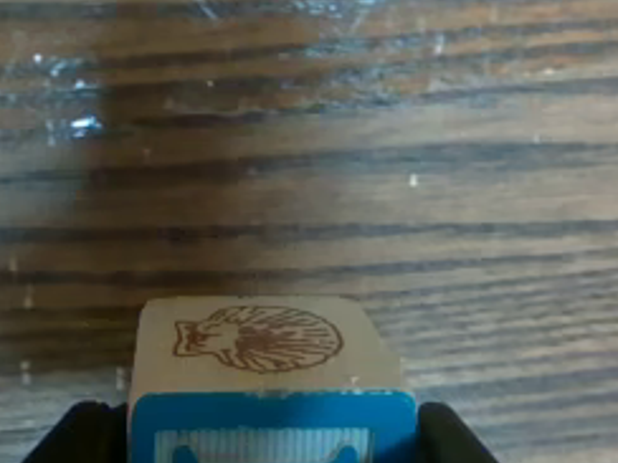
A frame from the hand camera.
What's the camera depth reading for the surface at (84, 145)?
~10.6cm.
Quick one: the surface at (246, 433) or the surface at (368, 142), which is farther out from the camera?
The surface at (368, 142).
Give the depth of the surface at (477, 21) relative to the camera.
~11.0cm.
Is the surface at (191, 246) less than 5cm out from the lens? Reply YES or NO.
NO.
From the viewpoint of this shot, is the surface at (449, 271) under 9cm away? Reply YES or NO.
NO.
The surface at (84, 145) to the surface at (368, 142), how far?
~3.8cm.
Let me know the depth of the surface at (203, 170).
~10.9cm.
